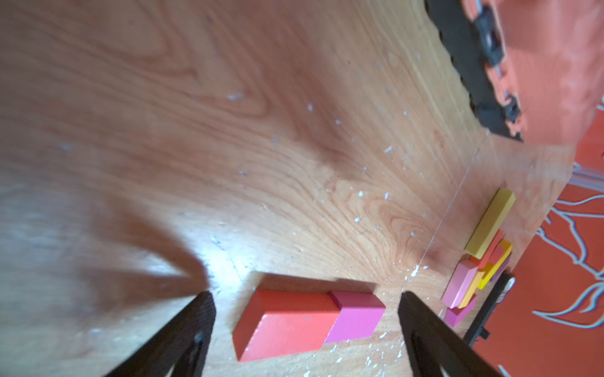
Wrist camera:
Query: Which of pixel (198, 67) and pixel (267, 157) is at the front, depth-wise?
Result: Pixel (198, 67)
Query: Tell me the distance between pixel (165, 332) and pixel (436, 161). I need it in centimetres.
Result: 19.0 cm
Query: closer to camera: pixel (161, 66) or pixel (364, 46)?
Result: Pixel (161, 66)
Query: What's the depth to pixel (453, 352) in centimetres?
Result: 6.1 cm
